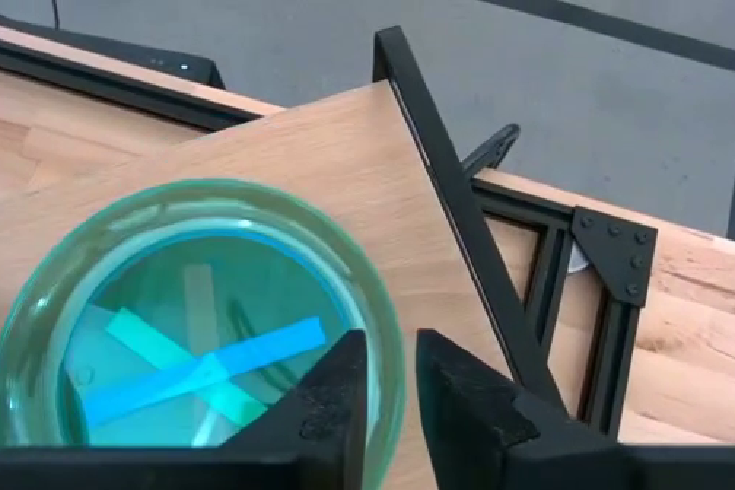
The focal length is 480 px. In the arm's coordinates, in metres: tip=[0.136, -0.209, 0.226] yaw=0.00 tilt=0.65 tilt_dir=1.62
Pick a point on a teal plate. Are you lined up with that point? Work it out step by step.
Teal plate: at (197, 293)
Where the gripper would land if it went straight down: (388, 372)
Offset right in the picture ≈ -0.080 m
Offset up in the picture ≈ 0.032 m
Picture right, in the arm's axes = (cos(yaw), sin(yaw)) = (cos(0.00), sin(0.00)) = (1.000, 0.000)
Picture up, in the arm's axes = (-sin(yaw), cos(yaw)) = (0.000, 1.000)
Move = offset right × picture right + offset up × picture up = -0.080 × (1.000, 0.000) + 0.032 × (0.000, 1.000) = (-0.080, 0.032) m
New position = tip + move = (0.136, -0.209) + (-0.080, 0.032) = (0.056, -0.177) m
Length of the move = √((-0.080)² + 0.032²) = 0.086 m
Lined up (within 0.02 m)? 0.086 ≥ 0.02, so no
